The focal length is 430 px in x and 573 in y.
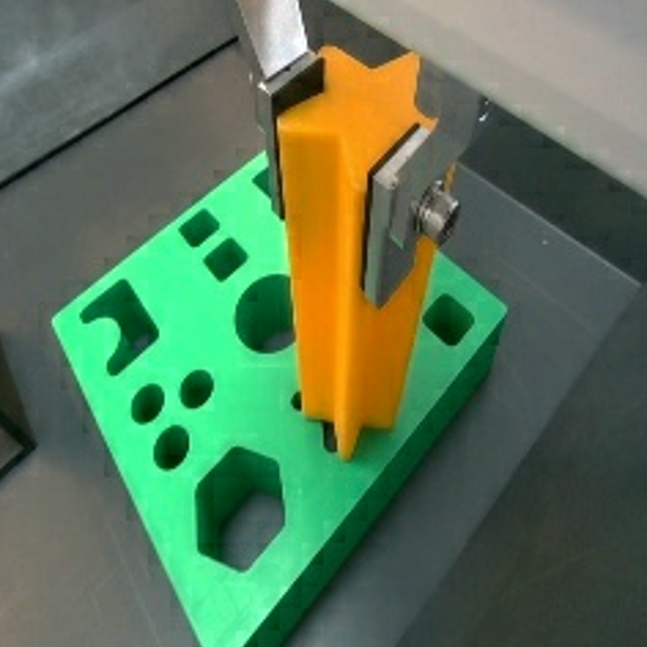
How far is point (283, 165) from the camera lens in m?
0.137

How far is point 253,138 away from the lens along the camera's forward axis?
0.486 meters

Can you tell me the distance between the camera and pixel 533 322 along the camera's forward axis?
1.099 ft

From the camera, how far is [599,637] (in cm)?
17.1

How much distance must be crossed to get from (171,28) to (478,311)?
50.7 cm

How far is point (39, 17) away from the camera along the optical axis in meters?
0.505

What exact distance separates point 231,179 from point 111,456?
19.4cm

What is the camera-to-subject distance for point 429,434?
0.894 ft

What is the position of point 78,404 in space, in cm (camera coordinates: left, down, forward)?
(19.7, 4.9, 33.7)

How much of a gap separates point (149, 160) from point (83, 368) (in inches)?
10.24

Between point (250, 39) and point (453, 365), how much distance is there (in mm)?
192

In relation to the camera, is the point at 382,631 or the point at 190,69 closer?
the point at 382,631

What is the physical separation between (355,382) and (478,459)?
0.478ft

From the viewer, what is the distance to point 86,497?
0.981ft

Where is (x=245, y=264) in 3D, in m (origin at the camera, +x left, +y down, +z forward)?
(0.059, -0.033, 0.321)

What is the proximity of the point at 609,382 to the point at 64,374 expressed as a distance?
408mm

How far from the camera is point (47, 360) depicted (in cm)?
36.1

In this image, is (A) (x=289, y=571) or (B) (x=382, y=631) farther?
(B) (x=382, y=631)

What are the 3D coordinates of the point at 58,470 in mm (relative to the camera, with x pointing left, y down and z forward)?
(196, 82, 311)

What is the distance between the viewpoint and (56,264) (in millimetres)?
417

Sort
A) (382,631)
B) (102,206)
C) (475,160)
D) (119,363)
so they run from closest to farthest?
(382,631), (119,363), (475,160), (102,206)

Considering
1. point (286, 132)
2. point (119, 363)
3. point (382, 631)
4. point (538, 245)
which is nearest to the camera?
point (286, 132)

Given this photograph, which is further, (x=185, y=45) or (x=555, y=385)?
(x=185, y=45)
